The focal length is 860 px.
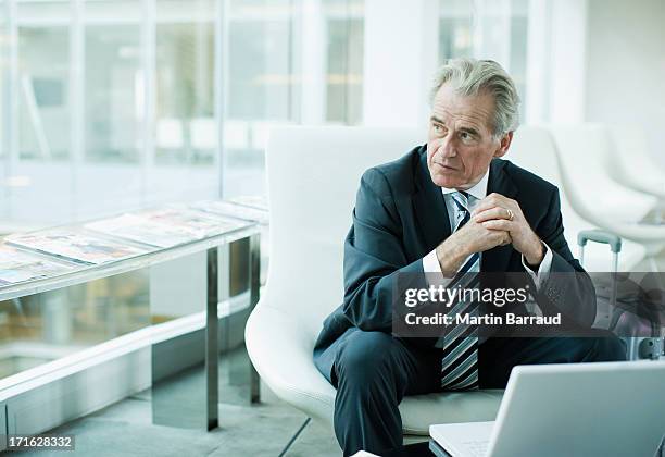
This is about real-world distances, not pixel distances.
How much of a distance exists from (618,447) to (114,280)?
2.08m

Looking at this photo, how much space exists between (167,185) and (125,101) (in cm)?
40

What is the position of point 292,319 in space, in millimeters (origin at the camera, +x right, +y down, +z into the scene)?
(-101, 230, 2174)

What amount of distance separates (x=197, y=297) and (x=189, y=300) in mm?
32

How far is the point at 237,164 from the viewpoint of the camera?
3.83 m

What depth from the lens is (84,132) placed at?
2910 mm

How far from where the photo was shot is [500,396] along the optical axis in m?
1.85

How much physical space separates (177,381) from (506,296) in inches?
54.6

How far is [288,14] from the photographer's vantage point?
427 centimetres

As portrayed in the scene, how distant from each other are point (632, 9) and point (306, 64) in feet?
17.6

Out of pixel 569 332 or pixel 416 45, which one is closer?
pixel 569 332

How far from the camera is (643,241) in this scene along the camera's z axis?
14.3 ft

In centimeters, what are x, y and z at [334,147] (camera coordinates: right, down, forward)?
(0, -22, 234)

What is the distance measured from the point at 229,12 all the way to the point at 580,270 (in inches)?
87.0

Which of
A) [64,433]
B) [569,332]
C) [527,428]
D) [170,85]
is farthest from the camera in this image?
[170,85]

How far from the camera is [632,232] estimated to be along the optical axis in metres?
4.30

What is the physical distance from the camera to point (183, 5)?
11.2ft

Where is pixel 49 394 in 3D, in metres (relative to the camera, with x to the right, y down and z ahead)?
(-0.81, 0.47, 2.45)

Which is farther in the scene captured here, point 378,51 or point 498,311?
point 378,51

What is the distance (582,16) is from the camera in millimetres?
8250

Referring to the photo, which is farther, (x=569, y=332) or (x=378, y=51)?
(x=378, y=51)

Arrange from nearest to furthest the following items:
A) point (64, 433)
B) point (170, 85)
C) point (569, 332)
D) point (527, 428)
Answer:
point (527, 428)
point (569, 332)
point (64, 433)
point (170, 85)

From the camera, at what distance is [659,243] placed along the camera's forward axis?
14.4ft
